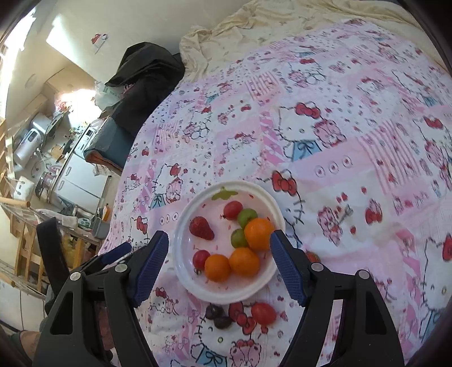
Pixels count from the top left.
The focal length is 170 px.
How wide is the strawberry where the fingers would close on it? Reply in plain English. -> The estimated width of the strawberry is 4.1 centimetres.
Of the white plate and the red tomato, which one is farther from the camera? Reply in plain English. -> Depth comparison of the red tomato and the white plate: the farther is the white plate.
